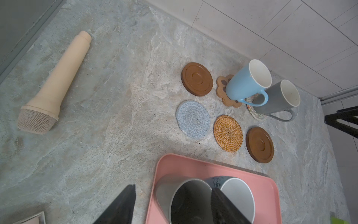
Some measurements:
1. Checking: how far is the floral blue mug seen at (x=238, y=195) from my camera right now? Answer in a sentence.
It's 24.8 cm away.
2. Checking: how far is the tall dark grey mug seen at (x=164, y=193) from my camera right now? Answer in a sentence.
It's 21.3 cm away.
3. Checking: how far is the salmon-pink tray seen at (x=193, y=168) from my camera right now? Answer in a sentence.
It's 32.1 cm away.
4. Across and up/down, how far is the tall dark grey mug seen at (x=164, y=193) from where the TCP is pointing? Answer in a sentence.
The move is 1.2 cm to the left and 11.3 cm down.
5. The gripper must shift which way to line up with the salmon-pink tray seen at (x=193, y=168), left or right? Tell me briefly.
Right, that's it.
